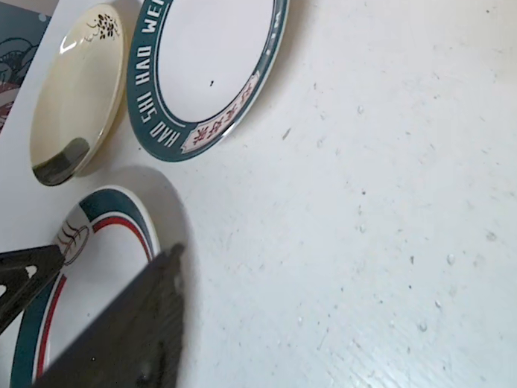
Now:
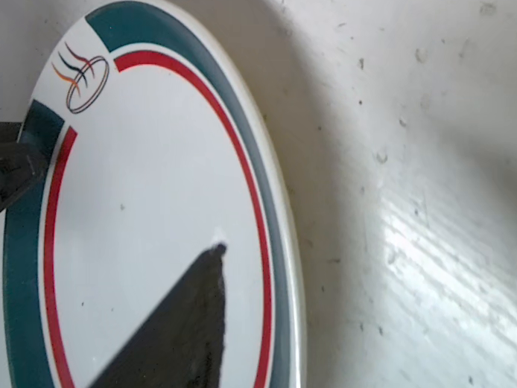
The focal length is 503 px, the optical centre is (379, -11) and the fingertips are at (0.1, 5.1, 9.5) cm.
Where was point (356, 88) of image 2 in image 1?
[408, 277]
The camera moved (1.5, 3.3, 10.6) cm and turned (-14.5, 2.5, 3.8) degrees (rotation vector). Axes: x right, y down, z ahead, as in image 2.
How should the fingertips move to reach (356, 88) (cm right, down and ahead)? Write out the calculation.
In image 1: (408, 277)
Lens distortion: small
Without the rotation = (408, 277) rotated by (14.5, -2.5, -3.8) degrees = (397, 125)
Parallax in x = 397 − 356 = 41 px
Pixels from centre = 397 − 379 = 18 px
Depth = (focal length × move right − pixels from centre × move ahead) / parallax = (503 × 1.5 − 18 × 10.6) / 41 = (754.5 − 190.8) / 41 = 563.7 / 41 = 13.7 cm
Right of the camera ≈ -0.6 cm
Down from the camera ≈ 2.5 cm
Offset = (right, down, depth) − fingertips = (-0.6, 2.5, 13.7) − (0.1, 5.1, 9.5) = (-0.7, -2.6, 4.2) cm
Is that point where the fingertips would close? no
